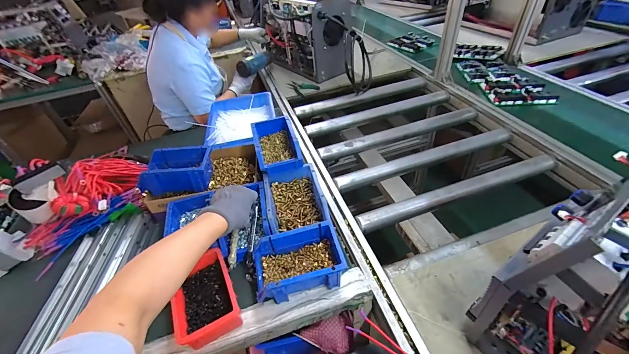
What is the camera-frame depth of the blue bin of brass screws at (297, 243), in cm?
51.7
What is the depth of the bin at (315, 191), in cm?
62.1
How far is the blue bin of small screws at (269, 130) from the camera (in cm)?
69.5
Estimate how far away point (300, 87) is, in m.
1.22
